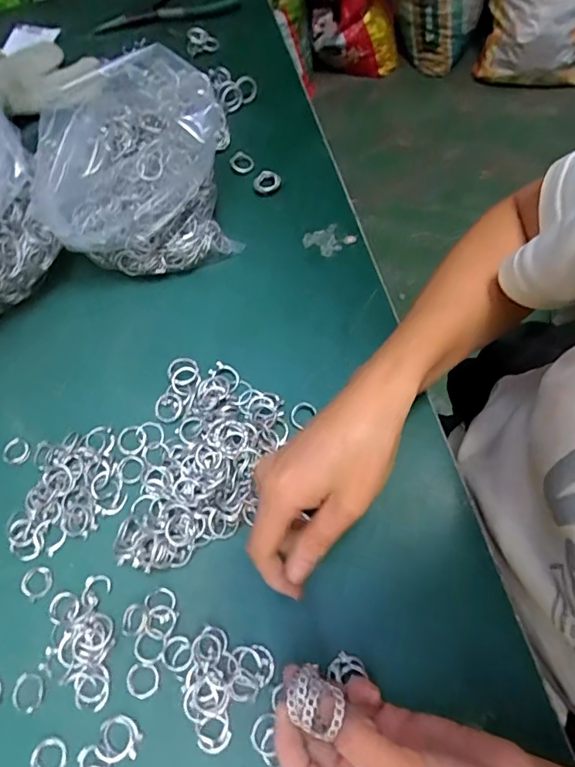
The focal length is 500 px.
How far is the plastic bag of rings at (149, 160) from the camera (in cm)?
43.6
